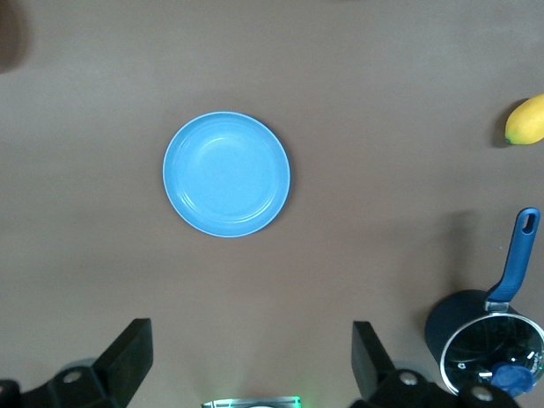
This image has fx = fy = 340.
[request] Locate a blue plate and estimate the distance from the camera (metres). It may not be in the frame, in which case answer 'None'.
[reply] x=227, y=173, 0.552 metres
[request] How far away does point x=417, y=306 sit from the point where this was shot (metres)? Leave out the unit.
[reply] 0.609
[request] Length of the straight line joining point x=334, y=396 and point x=291, y=207 (metres)? Leave out the unit.
[reply] 0.401
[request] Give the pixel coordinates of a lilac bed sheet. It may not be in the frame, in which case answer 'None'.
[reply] None
